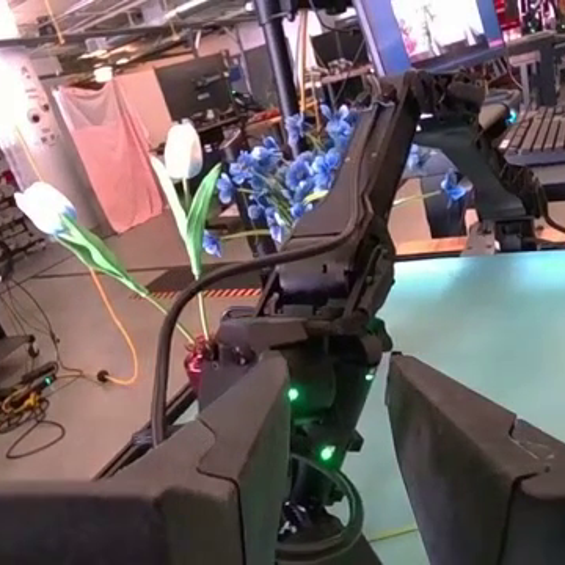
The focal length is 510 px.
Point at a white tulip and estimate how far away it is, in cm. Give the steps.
Location: (44, 204)
Endpoints: (28, 189), (62, 223)
Size in the image = √((62 - 28)² + (223 - 189)²) = 48 px
True size ≈ 3.5 cm
Distance = focal length · true size / size in the image = 510 · 3.5 / 48 = 37.2 cm
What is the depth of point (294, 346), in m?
0.296
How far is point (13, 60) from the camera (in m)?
4.900
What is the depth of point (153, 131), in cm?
547.9
